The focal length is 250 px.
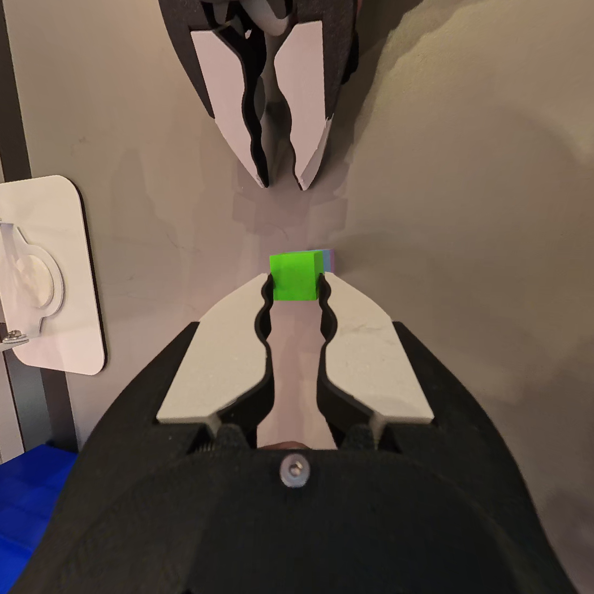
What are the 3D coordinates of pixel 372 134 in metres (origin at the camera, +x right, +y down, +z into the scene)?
(0.055, -0.119, 0.182)

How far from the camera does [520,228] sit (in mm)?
167

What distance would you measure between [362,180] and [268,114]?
9.3cm

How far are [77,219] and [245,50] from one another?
0.824 ft

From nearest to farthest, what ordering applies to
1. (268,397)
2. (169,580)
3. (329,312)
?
1. (169,580)
2. (268,397)
3. (329,312)

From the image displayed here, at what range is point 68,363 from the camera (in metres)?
0.311

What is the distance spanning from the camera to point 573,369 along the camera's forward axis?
172 millimetres

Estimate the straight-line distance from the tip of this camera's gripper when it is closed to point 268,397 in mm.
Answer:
80

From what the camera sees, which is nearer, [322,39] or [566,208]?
[322,39]

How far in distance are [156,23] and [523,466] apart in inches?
18.37

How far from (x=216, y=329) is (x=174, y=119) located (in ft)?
0.757

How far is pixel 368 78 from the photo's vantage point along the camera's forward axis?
17.7 centimetres

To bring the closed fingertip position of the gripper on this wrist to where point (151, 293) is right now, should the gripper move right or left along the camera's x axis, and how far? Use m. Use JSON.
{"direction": "left", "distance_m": 0.152}

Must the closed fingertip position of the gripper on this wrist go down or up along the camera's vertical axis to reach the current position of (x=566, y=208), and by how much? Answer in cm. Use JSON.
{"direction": "up", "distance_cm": 4.6}

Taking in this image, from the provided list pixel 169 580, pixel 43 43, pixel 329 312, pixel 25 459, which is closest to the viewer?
pixel 169 580

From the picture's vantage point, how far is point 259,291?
111 millimetres

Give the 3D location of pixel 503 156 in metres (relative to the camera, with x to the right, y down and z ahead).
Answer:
(0.136, -0.092, 0.163)

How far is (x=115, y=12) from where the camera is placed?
0.722 ft

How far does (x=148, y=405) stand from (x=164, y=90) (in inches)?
10.75

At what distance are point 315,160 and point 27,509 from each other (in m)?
0.433

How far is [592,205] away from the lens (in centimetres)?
15.5

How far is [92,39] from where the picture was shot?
0.756ft

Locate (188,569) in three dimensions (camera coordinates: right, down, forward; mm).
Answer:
(-16, 42, 38)

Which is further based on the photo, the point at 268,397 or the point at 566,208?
the point at 566,208

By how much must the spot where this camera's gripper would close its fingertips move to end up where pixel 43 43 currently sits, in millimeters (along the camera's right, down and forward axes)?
(-250, -239, 103)

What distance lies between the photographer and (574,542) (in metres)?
0.190

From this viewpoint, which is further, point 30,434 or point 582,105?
point 30,434
